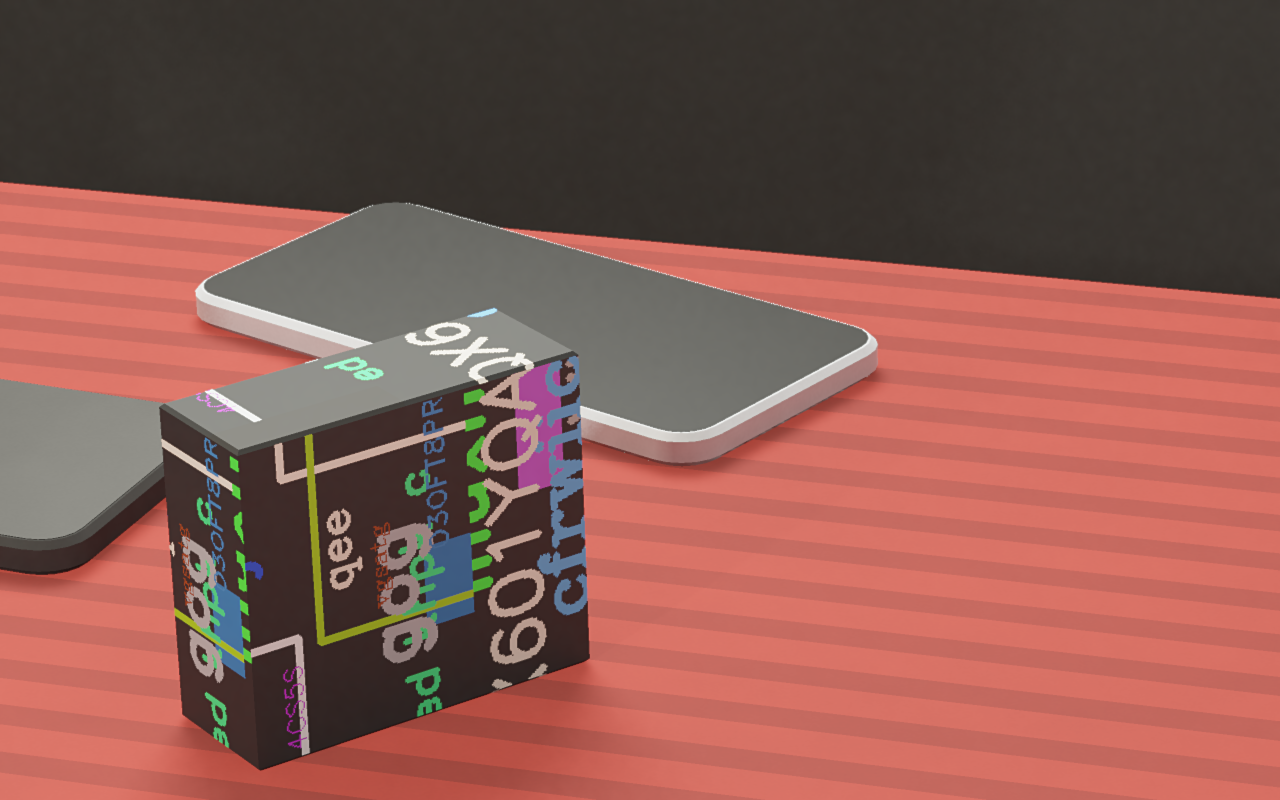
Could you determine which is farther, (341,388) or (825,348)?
(825,348)

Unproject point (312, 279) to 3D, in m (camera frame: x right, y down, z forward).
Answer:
(-0.078, -0.029, 1.162)

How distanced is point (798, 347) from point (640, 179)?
46.8cm

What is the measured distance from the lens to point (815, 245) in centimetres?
156.7

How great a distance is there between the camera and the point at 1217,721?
3.138 ft

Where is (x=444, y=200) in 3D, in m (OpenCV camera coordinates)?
(-0.064, -0.066, 1.602)

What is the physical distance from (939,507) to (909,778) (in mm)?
125

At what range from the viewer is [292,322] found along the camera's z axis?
3.736 ft

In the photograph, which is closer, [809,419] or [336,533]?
[336,533]

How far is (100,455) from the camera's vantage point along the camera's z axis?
1.070 meters

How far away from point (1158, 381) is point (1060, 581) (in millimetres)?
108

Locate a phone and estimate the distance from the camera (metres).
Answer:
(621, 319), 1.133 metres

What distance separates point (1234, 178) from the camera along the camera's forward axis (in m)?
1.513

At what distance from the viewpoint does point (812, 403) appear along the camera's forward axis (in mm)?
1101

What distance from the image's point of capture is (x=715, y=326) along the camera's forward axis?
1128mm

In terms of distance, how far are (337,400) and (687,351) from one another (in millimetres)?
186

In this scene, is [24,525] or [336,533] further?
[24,525]

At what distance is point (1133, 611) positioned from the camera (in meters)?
1.003
